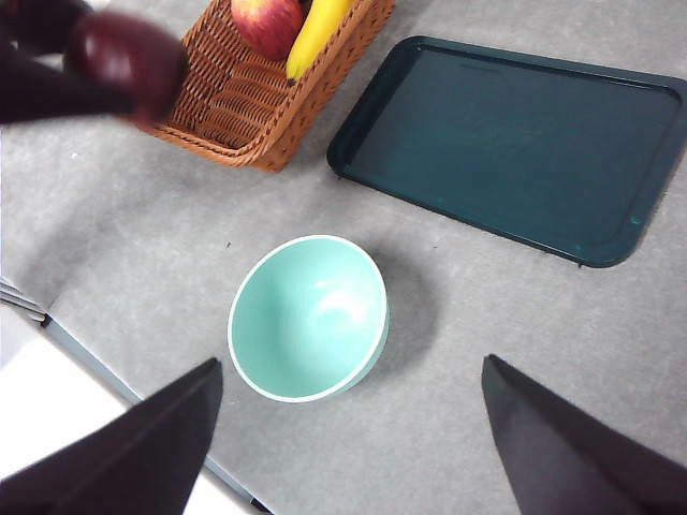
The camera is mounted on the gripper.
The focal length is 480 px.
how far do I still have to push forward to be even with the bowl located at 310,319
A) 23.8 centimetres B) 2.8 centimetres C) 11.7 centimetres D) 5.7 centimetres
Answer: A
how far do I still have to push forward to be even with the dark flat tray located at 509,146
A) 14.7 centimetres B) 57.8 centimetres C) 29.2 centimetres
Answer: C
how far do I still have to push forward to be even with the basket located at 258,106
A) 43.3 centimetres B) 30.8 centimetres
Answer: A
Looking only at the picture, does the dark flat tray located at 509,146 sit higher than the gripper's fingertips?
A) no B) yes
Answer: B
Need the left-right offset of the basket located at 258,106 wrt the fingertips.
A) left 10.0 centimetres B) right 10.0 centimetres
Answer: A
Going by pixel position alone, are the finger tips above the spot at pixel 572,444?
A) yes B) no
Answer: A
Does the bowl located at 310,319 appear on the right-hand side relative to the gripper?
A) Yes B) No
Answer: B
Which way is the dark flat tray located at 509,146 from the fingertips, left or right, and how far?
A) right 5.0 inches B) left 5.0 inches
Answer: A
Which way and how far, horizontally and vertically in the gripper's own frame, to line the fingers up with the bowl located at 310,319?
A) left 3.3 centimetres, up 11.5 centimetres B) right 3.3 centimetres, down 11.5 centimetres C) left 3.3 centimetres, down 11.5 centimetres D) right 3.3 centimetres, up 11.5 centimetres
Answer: C
